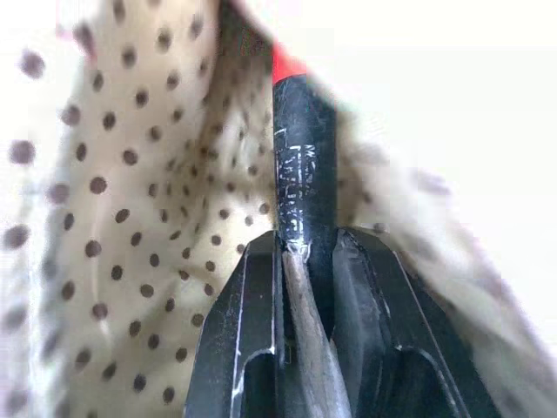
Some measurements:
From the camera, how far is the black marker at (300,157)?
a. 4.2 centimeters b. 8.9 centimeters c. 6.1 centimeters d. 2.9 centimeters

b

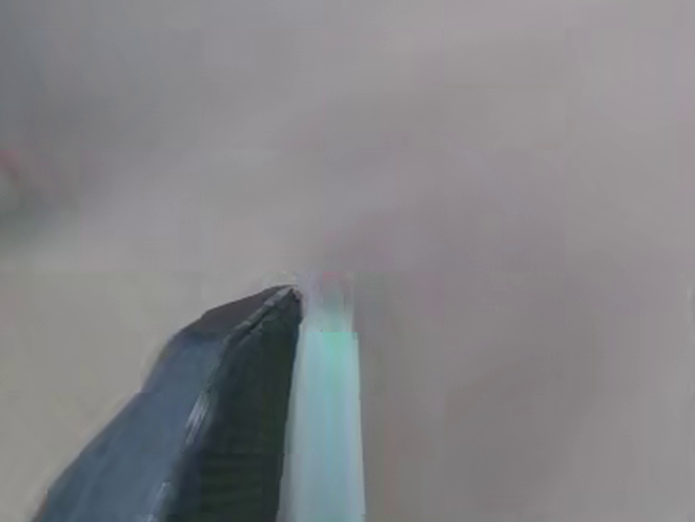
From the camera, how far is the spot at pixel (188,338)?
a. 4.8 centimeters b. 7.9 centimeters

b

